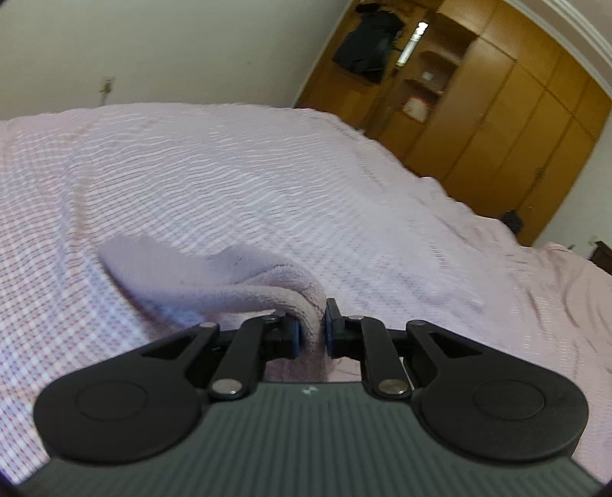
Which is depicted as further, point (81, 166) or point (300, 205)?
point (300, 205)

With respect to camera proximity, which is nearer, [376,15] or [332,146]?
[332,146]

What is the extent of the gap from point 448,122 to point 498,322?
95.99 inches

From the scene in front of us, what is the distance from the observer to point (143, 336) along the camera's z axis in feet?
0.545

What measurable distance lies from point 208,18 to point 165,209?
5.815 feet

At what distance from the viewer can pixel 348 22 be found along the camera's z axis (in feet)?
8.709

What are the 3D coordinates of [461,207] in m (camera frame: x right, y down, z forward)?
(0.764, -0.157, 1.319)

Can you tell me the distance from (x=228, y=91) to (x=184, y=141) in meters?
1.989

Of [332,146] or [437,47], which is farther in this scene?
[437,47]

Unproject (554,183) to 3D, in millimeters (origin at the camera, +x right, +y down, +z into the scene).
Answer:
(2597, -582, 2186)

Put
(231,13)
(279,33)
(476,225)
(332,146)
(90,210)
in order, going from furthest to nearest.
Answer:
(279,33) → (231,13) → (476,225) → (332,146) → (90,210)

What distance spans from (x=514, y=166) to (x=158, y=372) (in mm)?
3146

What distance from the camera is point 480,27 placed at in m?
1.837

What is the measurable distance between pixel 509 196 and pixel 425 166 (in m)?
0.993

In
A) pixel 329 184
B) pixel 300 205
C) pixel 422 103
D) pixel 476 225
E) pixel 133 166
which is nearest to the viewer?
pixel 133 166

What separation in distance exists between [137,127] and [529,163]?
10.411 feet

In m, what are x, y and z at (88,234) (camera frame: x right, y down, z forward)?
(-0.201, -0.003, 0.198)

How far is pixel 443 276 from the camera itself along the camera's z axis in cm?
51.9

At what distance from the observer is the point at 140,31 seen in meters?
0.980

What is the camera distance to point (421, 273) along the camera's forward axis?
0.474 m

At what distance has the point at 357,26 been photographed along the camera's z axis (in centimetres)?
260.6

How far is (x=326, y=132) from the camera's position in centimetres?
100.8

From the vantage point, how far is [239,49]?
1.786m
